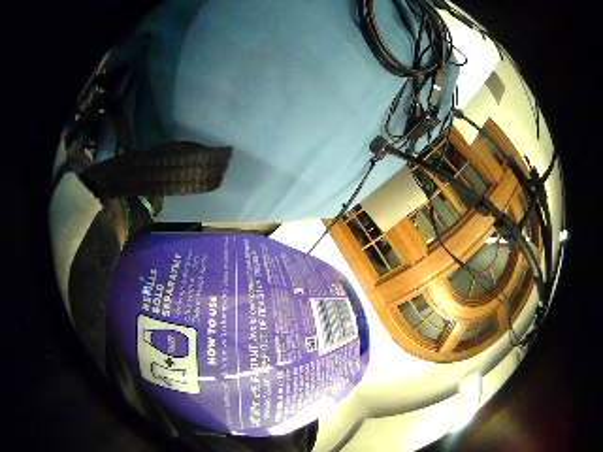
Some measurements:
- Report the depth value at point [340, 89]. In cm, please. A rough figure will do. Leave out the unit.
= 12
